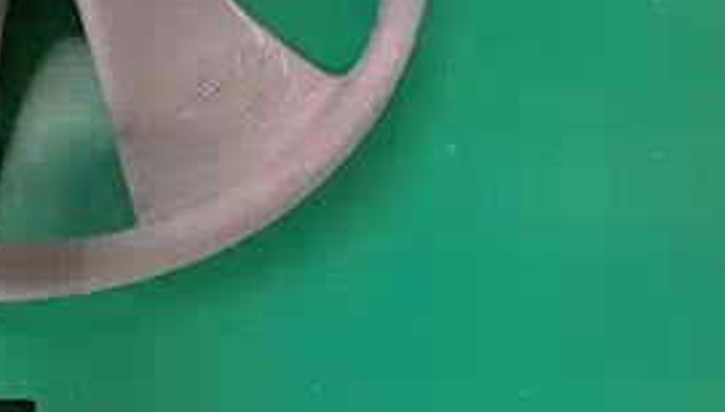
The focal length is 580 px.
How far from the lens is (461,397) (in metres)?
0.253

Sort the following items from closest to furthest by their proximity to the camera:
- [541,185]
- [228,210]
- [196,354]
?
[228,210]
[196,354]
[541,185]

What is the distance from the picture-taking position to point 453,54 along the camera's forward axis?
27.6 centimetres

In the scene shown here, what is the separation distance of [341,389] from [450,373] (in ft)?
0.166

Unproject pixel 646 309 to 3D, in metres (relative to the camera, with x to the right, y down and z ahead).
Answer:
(0.140, 0.051, 0.298)

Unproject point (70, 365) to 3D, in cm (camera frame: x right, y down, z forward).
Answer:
(-10.2, 5.6, 19.6)

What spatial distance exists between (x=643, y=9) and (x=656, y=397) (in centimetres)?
20.6

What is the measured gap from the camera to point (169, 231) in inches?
7.12

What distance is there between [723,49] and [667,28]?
4.2 cm

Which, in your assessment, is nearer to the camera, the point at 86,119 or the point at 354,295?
the point at 86,119

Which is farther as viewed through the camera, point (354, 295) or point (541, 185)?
point (541, 185)

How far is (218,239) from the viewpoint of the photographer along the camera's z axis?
0.610 feet

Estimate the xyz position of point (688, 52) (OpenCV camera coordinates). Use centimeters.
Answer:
(18.3, -8.7, 33.6)

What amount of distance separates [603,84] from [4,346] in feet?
0.974

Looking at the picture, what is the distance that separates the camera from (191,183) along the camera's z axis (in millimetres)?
207

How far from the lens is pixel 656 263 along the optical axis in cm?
30.5

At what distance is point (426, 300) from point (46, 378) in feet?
0.493

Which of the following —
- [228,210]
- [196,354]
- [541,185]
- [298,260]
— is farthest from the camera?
[541,185]

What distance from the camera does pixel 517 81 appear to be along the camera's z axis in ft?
0.946

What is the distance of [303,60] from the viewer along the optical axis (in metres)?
0.224

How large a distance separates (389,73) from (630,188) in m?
0.163

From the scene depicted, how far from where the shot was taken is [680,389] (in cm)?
29.9

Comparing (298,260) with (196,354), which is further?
(298,260)
